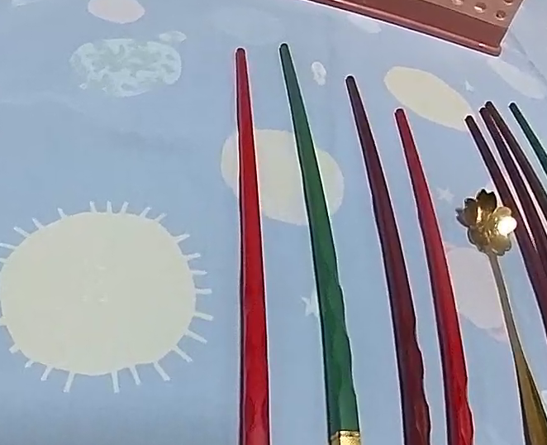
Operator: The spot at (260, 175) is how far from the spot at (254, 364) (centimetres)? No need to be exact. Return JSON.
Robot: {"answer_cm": 8}
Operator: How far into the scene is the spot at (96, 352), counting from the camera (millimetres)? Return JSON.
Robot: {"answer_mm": 136}
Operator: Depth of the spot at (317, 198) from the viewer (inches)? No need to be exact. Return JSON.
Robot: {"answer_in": 8}
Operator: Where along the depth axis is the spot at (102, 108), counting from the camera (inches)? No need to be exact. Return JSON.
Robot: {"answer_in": 8}
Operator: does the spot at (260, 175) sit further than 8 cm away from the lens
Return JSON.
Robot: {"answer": true}
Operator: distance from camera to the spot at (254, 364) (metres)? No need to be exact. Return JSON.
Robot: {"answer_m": 0.14}
